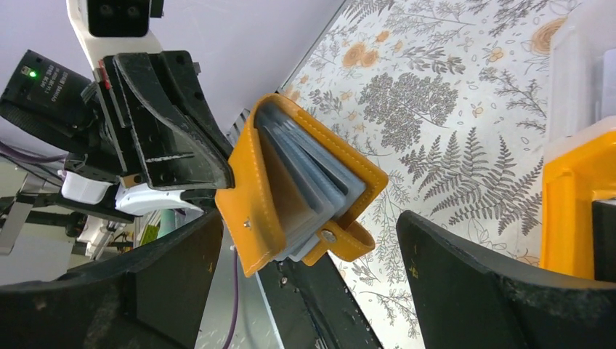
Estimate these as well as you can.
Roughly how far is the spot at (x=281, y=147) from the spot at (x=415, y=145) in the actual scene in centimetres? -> 25.9 centimeters
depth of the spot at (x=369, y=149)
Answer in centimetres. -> 42.2 centimeters
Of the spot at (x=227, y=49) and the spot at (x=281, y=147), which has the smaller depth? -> the spot at (x=281, y=147)
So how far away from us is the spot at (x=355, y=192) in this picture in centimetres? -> 14.8 centimeters
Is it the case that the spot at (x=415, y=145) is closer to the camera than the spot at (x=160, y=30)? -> yes
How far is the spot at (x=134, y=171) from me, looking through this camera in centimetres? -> 24.0 centimeters
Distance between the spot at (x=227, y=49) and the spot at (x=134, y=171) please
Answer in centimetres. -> 48.4 centimeters
